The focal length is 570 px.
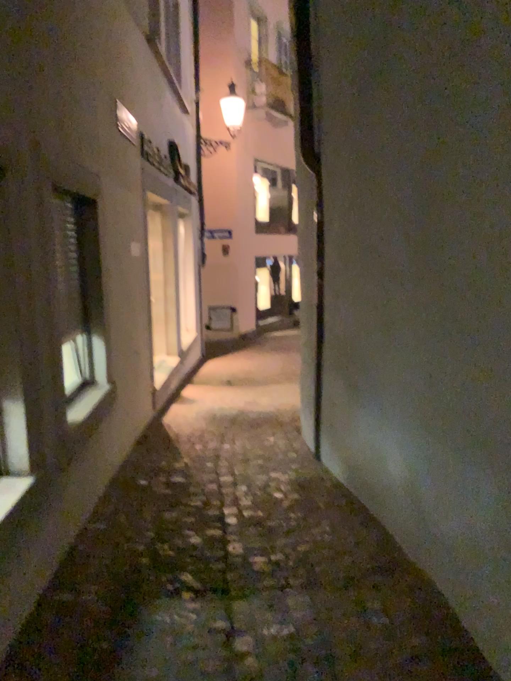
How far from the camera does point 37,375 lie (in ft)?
7.29

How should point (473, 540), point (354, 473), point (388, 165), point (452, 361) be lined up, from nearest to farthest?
point (473, 540), point (452, 361), point (388, 165), point (354, 473)

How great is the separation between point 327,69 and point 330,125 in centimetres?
32

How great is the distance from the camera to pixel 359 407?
333cm

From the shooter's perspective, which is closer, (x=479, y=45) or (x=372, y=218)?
(x=479, y=45)

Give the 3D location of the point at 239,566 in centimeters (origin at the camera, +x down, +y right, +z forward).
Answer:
(110, -7, 268)

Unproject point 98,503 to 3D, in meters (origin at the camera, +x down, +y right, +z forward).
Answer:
(0.99, -0.91, 3.31)

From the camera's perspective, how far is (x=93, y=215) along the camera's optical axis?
3.44m

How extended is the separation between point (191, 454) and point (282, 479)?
921mm

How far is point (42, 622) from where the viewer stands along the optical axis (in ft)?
7.08

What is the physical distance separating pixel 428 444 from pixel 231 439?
9.00 ft

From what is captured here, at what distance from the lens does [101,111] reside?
348cm

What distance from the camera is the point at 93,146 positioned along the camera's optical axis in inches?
129

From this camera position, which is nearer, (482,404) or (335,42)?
(482,404)

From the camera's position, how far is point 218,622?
2.22m

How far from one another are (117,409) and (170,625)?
1.76 metres

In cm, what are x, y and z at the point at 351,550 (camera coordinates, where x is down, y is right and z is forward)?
(106, 47, 278)

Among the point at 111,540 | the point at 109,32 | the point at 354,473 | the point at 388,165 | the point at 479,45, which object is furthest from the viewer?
the point at 109,32

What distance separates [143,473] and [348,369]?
1610mm

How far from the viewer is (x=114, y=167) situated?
3.78m

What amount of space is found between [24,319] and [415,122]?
1.75 meters

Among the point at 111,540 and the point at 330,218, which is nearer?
the point at 111,540

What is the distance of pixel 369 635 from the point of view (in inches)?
82.8
